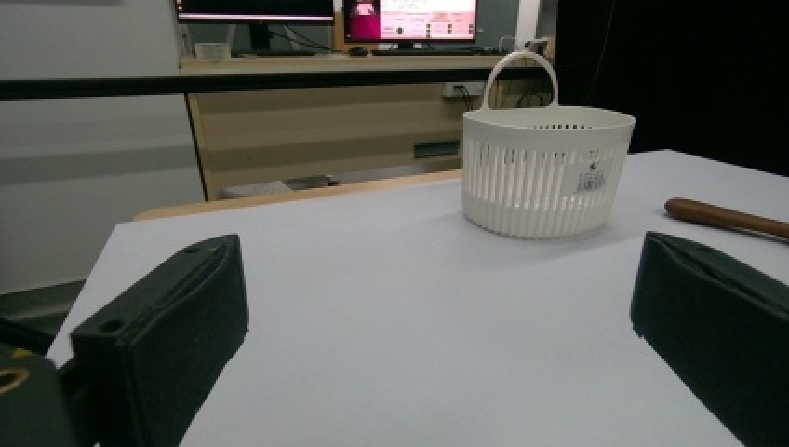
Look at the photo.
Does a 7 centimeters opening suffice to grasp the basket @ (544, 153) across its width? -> no
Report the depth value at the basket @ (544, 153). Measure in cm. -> Somewhere near 33.2 centimeters.
